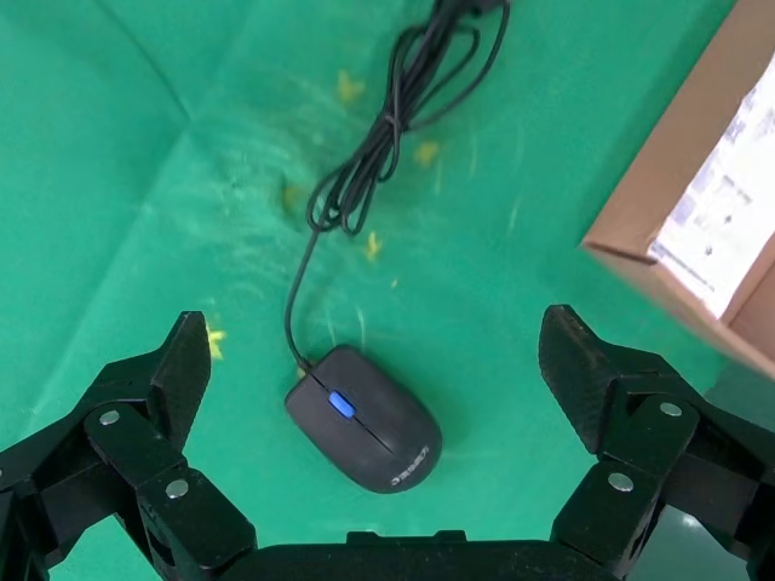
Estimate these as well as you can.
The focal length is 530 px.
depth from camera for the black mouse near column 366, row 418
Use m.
0.310 meters.
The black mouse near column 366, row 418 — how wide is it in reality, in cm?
6.3 centimeters.
